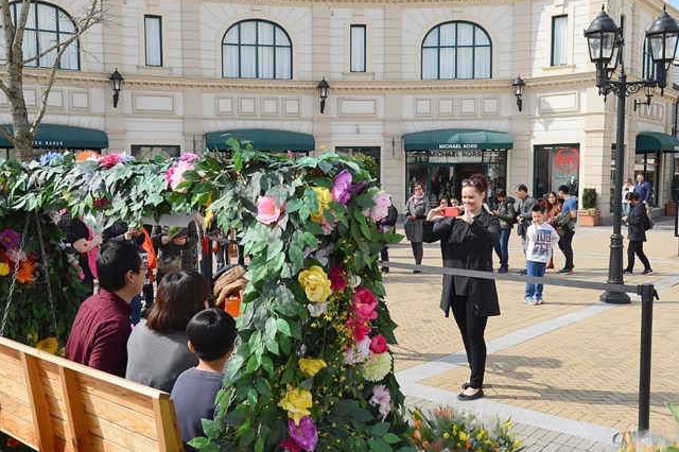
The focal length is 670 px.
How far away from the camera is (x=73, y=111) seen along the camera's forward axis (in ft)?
78.3

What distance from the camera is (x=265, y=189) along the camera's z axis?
2.93 meters

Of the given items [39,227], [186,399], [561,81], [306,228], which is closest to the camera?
[306,228]

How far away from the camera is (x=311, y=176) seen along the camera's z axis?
2996 millimetres

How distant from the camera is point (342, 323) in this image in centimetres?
304

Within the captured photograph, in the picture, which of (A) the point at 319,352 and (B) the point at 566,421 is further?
(B) the point at 566,421

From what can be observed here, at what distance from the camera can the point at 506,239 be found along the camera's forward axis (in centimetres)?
1456

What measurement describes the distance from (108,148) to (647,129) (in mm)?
22158

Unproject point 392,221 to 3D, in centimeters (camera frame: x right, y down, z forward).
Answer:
(49, -4, 627)

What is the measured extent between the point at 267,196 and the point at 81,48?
23.4 metres

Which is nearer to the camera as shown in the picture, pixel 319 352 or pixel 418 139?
pixel 319 352

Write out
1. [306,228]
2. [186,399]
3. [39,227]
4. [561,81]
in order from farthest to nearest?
[561,81] > [39,227] > [186,399] > [306,228]

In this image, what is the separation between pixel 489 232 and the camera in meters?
6.28

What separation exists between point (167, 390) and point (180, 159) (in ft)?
4.47

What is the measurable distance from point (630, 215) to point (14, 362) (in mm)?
12788

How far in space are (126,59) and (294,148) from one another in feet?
23.4

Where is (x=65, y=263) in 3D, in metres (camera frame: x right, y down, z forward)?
(-2.28, 0.31, 5.49)

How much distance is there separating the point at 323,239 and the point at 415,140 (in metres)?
24.6

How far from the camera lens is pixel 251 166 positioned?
3143 millimetres

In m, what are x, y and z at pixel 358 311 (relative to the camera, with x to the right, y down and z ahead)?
(0.08, 0.39, 3.07)

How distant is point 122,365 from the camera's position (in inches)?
166

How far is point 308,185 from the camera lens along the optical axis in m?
2.92

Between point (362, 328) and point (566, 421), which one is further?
point (566, 421)
